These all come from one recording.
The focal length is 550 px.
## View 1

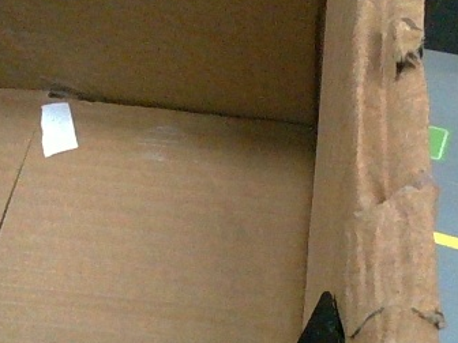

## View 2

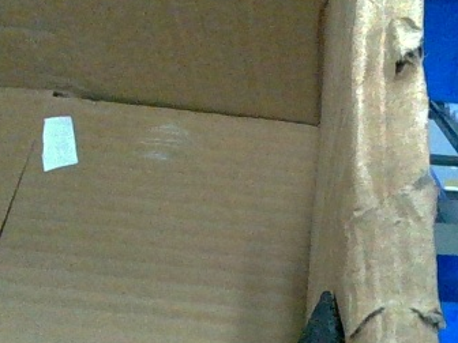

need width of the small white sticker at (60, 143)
1.8 centimeters

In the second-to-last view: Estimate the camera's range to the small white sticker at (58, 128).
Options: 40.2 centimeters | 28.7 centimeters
28.7 centimeters

